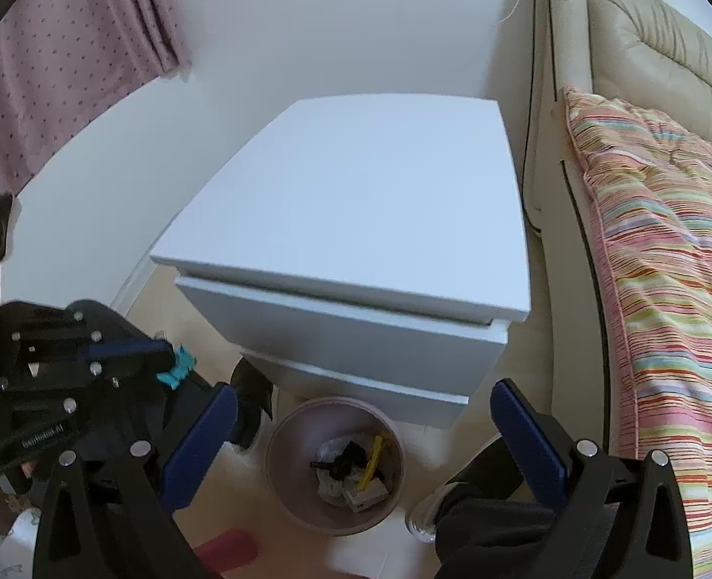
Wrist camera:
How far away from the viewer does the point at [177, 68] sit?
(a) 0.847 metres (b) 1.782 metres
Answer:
(a) 0.847 metres
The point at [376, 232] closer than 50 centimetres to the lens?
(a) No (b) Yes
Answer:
(b) Yes
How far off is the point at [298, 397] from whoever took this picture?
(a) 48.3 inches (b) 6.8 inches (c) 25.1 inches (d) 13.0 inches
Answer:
(c) 25.1 inches
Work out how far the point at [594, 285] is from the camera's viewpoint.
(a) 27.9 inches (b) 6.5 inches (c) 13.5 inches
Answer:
(c) 13.5 inches
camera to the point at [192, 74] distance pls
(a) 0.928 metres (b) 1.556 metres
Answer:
(a) 0.928 metres
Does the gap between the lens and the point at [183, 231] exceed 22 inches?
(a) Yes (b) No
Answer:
(b) No
